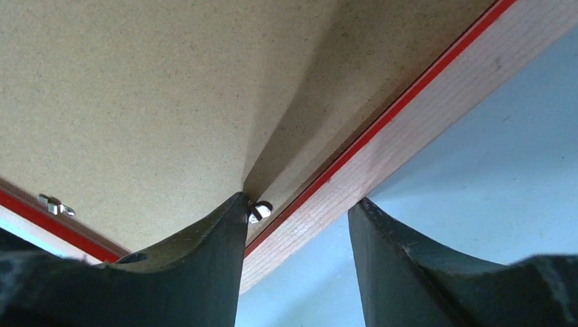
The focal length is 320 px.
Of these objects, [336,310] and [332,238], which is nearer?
[332,238]

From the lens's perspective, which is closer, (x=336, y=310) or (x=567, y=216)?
(x=567, y=216)

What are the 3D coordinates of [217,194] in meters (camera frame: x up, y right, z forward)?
(-0.015, -0.034, 0.154)

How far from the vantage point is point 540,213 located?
13.0 cm

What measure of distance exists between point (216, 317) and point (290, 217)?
51 mm

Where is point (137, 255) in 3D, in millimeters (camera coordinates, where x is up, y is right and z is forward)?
(-23, -37, 79)

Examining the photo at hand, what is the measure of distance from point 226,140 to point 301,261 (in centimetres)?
8.7

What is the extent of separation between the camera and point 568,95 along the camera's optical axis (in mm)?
100

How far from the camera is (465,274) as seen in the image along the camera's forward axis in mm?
45

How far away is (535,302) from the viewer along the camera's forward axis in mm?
36

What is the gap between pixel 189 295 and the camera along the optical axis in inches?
2.79

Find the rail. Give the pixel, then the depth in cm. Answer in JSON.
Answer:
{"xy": [441, 86], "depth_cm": 9.2}

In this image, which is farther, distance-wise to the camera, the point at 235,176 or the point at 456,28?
the point at 235,176

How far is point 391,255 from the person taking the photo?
80 millimetres

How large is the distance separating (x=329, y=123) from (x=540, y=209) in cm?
9.8

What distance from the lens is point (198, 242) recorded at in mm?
87

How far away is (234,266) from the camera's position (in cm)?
11.5

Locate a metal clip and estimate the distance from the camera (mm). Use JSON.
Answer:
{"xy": [261, 211], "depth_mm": 153}

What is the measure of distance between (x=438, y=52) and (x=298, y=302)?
171mm

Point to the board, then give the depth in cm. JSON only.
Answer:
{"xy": [154, 80], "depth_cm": 12.5}
